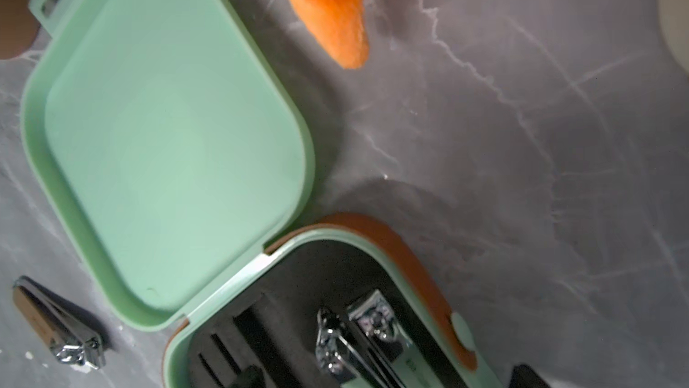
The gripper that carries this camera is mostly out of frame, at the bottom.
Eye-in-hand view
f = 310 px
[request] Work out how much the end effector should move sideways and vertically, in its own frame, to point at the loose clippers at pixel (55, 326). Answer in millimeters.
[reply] Left: 149 mm / down: 21 mm
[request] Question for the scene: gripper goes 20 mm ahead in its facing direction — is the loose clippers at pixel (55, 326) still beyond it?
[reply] Yep
